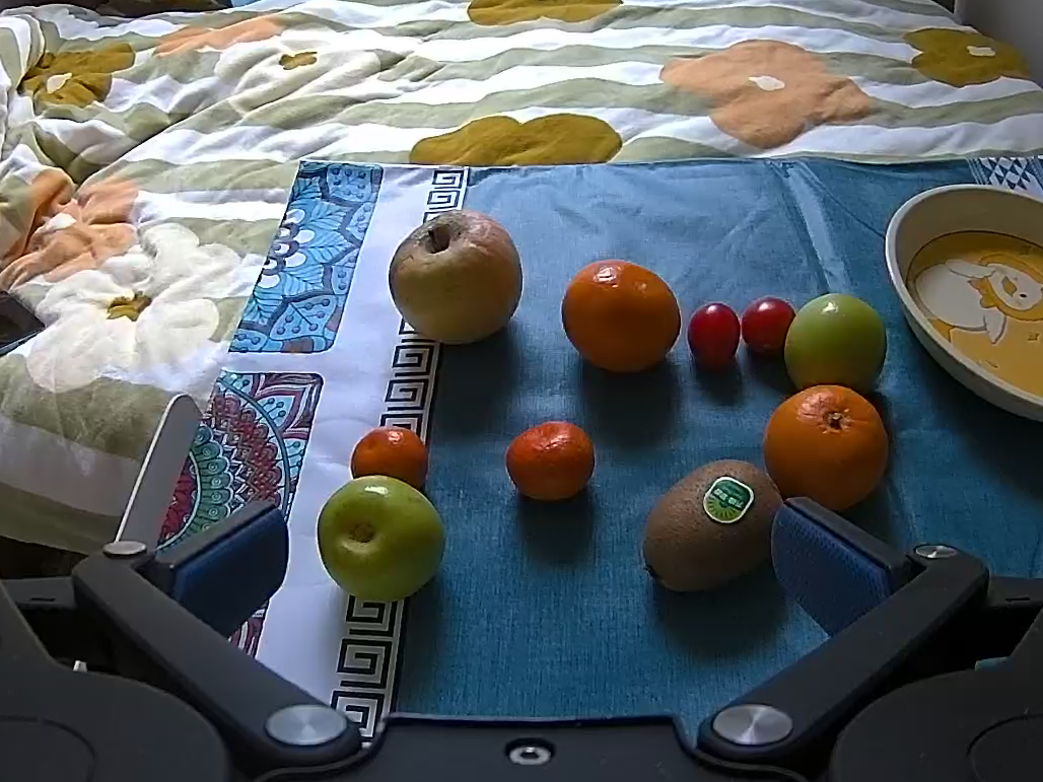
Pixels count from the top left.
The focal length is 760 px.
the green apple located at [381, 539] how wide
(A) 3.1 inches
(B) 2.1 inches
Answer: B
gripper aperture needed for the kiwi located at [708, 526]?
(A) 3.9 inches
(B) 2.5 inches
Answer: B
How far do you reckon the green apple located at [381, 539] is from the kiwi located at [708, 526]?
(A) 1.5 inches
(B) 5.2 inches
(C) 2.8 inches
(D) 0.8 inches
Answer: B
